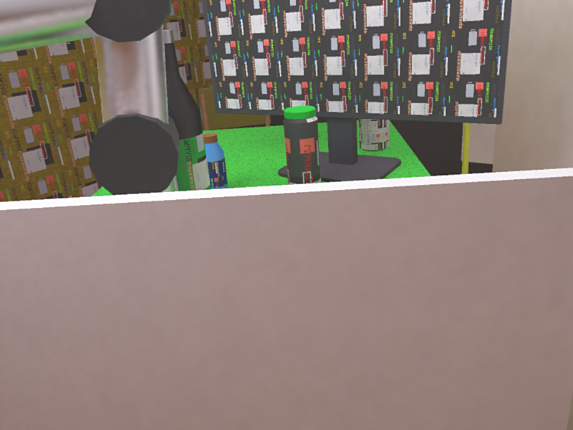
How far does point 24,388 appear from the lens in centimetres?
50.9

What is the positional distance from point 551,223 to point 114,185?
1.593 ft

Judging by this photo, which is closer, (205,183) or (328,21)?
(205,183)

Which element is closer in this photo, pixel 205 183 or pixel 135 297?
pixel 135 297

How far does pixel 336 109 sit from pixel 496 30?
31.9cm

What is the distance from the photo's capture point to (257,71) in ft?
3.544

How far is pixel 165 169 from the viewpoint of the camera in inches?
25.30

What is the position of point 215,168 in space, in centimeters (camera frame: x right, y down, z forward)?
(-13.1, -8.6, 95.4)

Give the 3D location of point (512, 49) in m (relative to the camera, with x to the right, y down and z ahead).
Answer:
(0.597, -0.436, 1.353)

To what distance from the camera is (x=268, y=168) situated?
111.5 centimetres

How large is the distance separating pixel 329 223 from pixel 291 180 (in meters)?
0.511

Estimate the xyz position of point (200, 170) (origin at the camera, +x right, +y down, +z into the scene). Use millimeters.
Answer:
(-132, -68, 786)

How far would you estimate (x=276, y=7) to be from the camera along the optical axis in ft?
3.298

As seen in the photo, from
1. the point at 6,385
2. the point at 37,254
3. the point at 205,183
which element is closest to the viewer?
the point at 37,254

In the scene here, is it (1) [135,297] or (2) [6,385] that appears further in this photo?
(2) [6,385]

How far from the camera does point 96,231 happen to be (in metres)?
0.442

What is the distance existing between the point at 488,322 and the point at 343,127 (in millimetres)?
638

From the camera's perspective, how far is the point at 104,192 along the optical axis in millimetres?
1042

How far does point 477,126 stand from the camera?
7.562 ft

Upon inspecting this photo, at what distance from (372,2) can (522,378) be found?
2.234ft

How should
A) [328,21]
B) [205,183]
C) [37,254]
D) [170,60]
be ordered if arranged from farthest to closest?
[328,21] → [205,183] → [170,60] → [37,254]

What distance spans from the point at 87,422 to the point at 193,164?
15.26 inches

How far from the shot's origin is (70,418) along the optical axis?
1.709 feet
